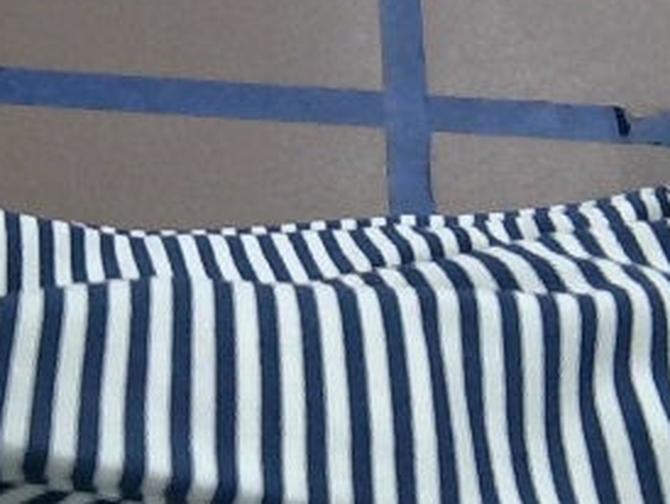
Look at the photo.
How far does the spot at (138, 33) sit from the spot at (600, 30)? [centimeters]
~10.7 centimeters

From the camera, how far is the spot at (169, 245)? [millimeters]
~219 millimeters

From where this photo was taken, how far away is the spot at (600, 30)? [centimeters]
~27.6 centimeters

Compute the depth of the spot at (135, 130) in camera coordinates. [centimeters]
~24.1 centimeters

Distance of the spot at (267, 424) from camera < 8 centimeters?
no

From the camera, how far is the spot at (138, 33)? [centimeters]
~25.5 centimeters

